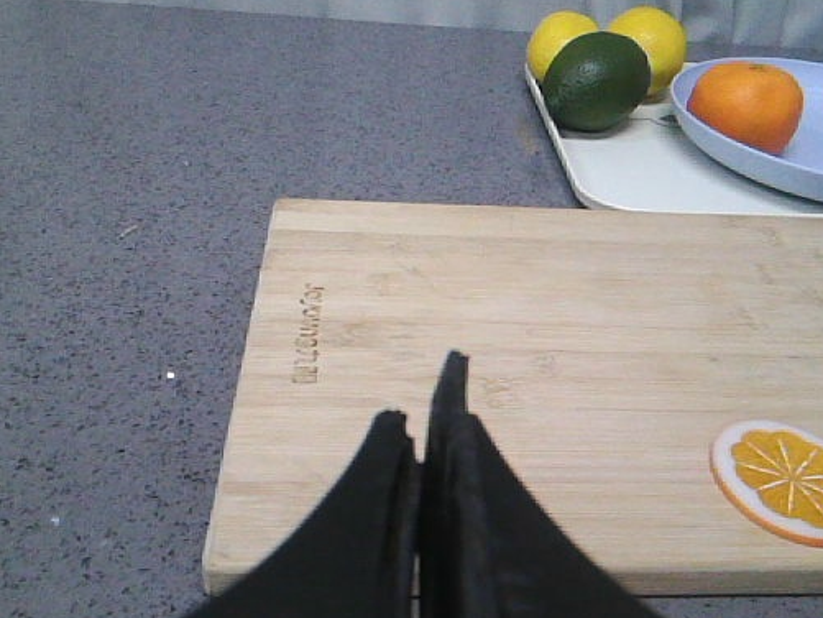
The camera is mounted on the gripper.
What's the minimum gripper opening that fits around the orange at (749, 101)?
Around 70 mm, I'd say.
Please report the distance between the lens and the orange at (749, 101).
The orange at (749, 101) sits about 525 mm away.
